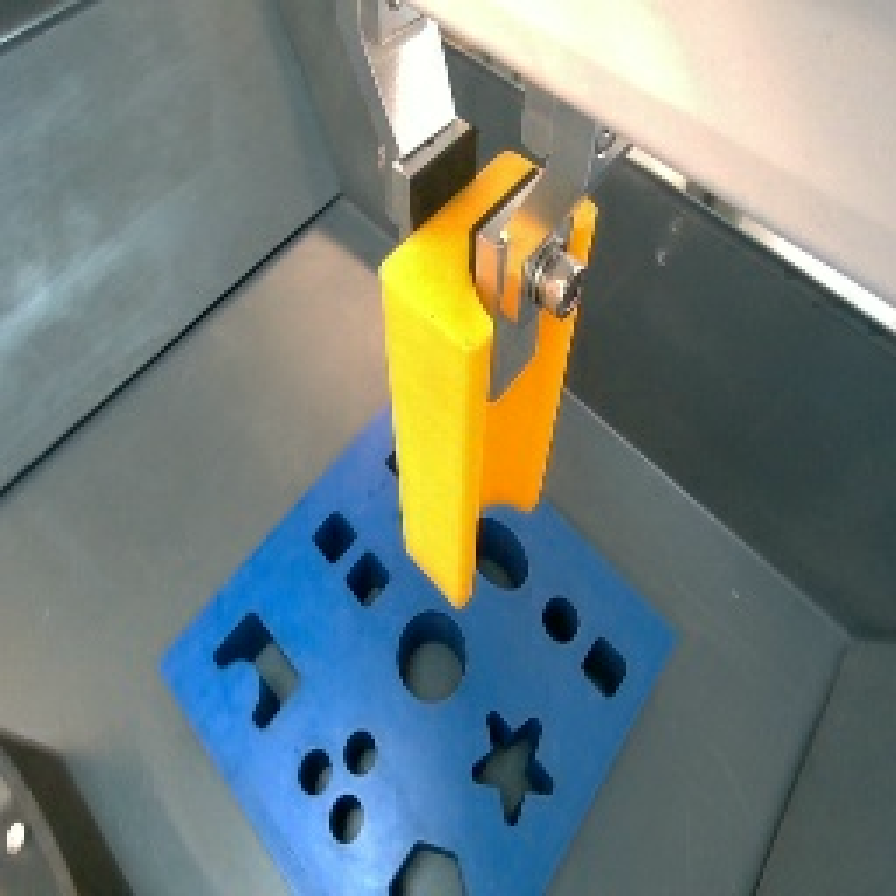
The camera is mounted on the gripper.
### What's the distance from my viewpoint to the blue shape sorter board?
31.6cm

